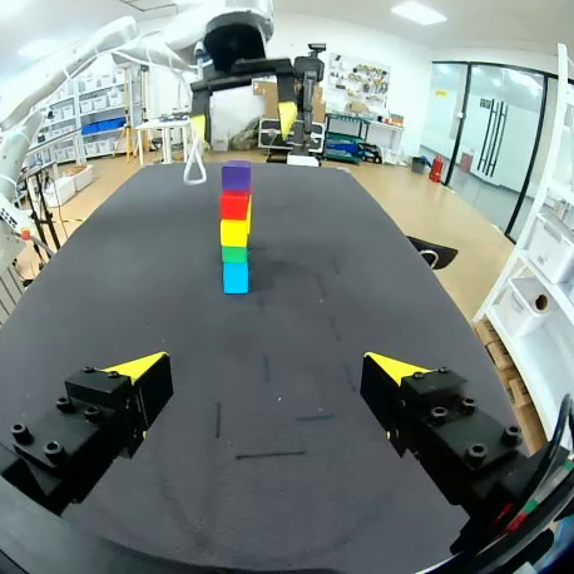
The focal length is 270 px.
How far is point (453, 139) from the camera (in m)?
3.634
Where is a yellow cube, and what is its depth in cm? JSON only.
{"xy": [233, 229], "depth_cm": 30.2}
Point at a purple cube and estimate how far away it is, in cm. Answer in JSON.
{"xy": [236, 173], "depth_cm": 28.2}
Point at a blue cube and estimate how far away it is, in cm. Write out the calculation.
Location: (236, 272)
Edges: (236, 262), (236, 293)
Apparent size = 293 - 262 = 31 px
Real size ≈ 4.0 cm
Depth = focal length × real size / apparent size = 270 × 4.0 / 31 = 34.8 cm
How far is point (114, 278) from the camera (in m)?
0.332
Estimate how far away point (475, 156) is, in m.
3.216
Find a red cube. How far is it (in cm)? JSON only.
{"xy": [236, 198], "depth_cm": 28.9}
